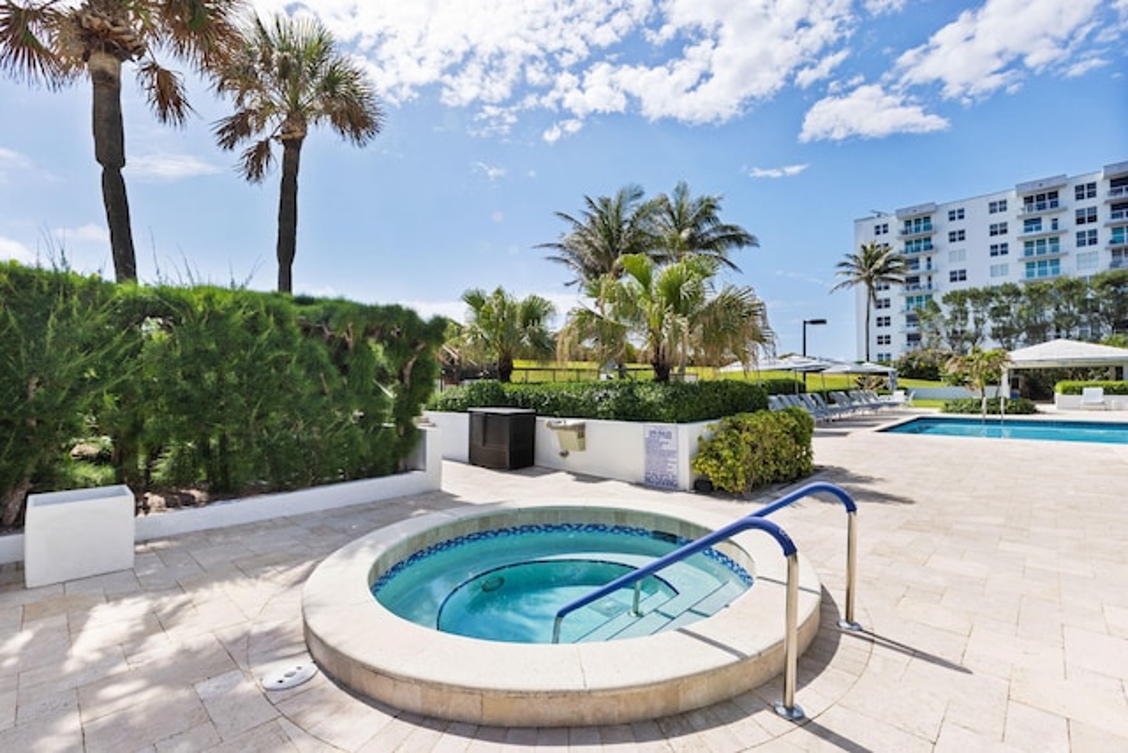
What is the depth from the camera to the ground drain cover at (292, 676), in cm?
295.7
